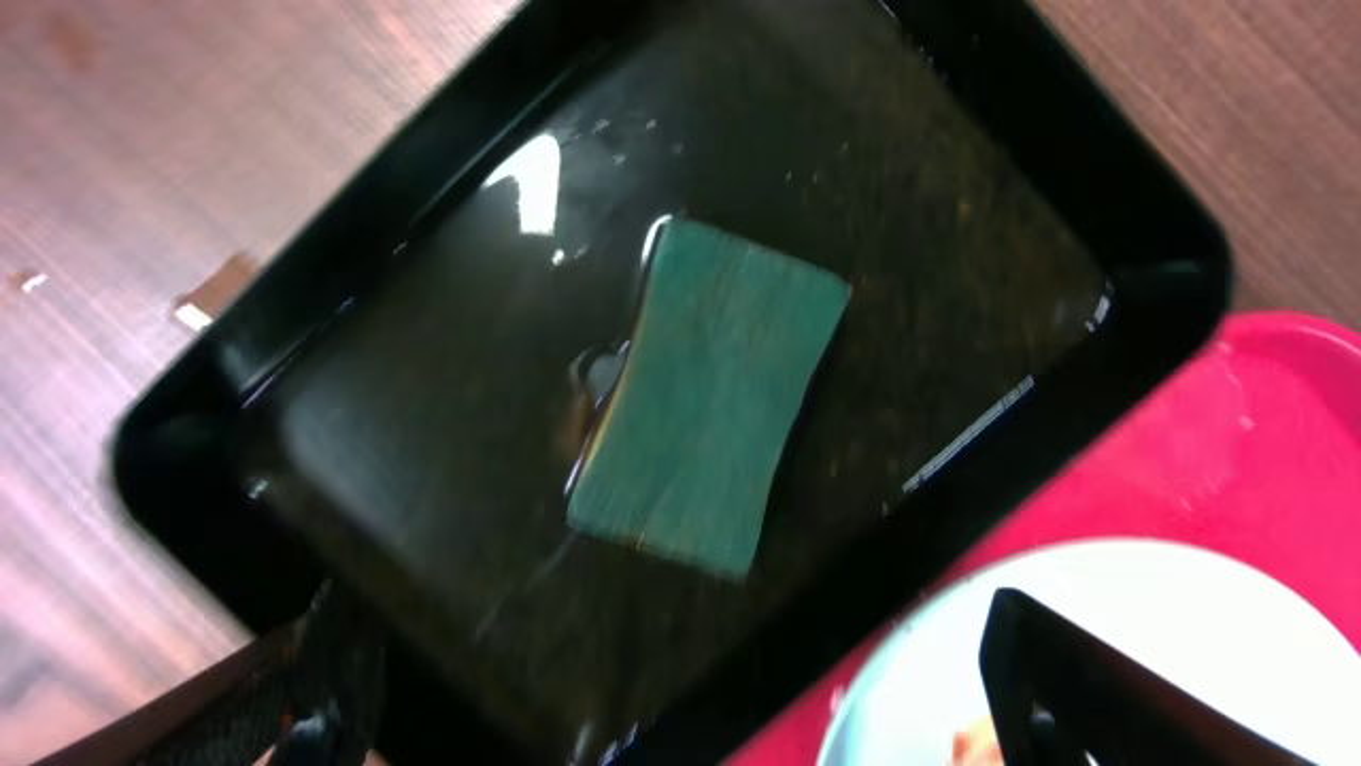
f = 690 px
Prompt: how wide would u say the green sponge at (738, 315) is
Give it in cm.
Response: 5.0 centimetres

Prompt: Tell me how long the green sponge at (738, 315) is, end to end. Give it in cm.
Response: 9.4 centimetres

